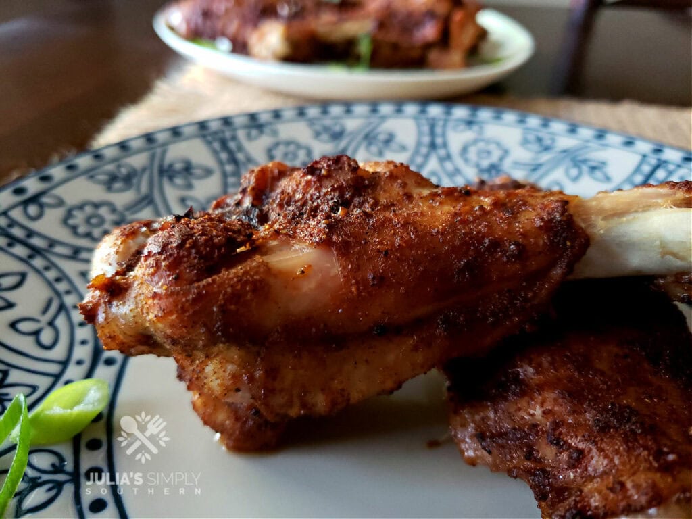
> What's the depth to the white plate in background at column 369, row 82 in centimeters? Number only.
58.0
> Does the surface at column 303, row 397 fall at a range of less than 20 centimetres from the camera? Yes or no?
No.
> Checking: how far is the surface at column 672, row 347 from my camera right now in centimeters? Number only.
31.8
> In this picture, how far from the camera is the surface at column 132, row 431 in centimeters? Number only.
34.4
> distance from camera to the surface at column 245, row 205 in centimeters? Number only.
34.3
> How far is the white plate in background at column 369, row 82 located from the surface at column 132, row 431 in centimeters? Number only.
30.9
